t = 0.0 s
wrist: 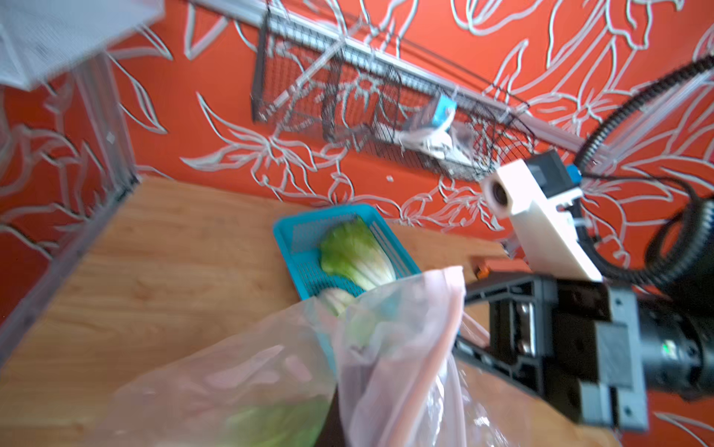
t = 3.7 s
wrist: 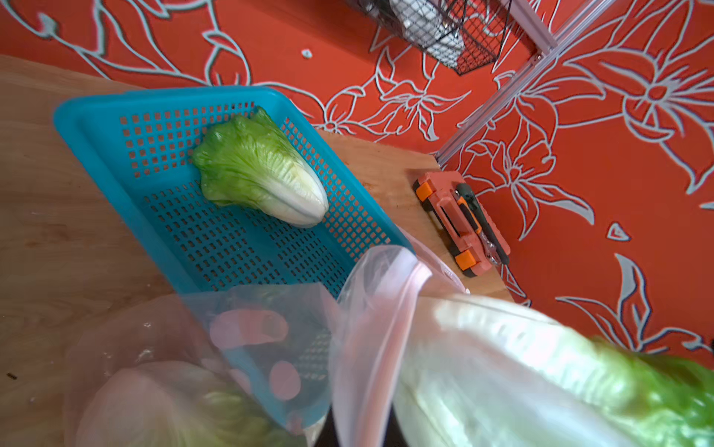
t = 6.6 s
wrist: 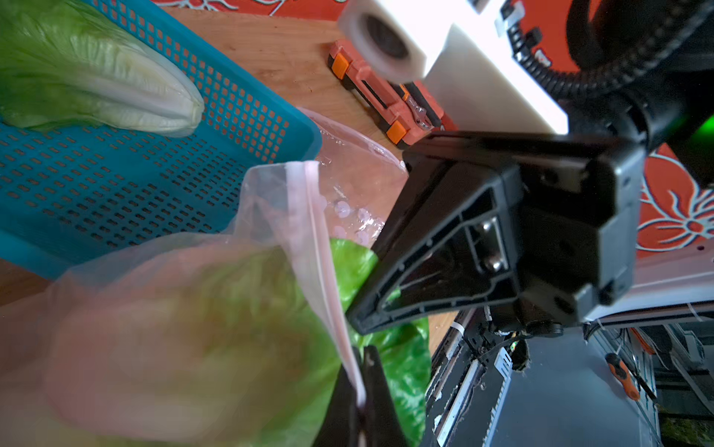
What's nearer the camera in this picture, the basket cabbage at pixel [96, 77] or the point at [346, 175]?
the basket cabbage at pixel [96, 77]
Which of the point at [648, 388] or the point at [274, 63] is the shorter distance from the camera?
the point at [274, 63]
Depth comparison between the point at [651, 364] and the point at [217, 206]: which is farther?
the point at [651, 364]
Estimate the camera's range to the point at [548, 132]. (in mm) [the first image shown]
629 mm
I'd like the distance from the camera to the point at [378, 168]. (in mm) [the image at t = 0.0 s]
668 mm
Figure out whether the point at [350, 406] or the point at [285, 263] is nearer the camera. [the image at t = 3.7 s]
the point at [350, 406]
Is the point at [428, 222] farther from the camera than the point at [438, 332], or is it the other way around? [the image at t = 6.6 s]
the point at [438, 332]
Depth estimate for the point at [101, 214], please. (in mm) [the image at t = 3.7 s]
282 mm
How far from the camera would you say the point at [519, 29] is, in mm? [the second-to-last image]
583 mm
